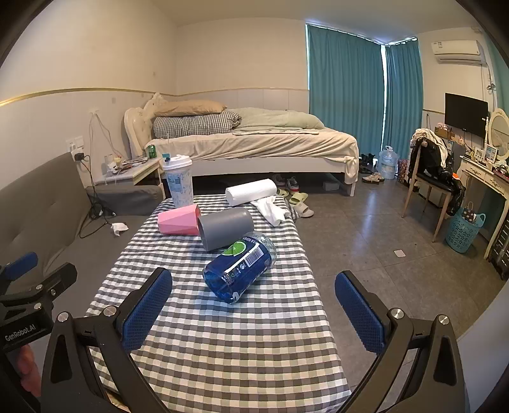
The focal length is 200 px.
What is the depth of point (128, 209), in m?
0.94
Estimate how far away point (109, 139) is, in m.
1.21
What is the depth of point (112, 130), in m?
1.23
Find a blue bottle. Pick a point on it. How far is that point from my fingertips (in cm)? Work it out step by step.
Where the fingertips would meet: at (256, 267), depth ≈ 12.9 cm
Blue bottle: at (240, 267), depth ≈ 26.2 cm
Ahead = object depth - fingertip depth = 26.2 - 12.9 = 13.3 cm
Right of the fingertips ≈ -2.1 cm
Down from the fingertips ≈ 3.7 cm
Distance = √(ahead² + right² + down²) = √(13.3² + (-2.1)² + 3.7²) = 14.0 cm
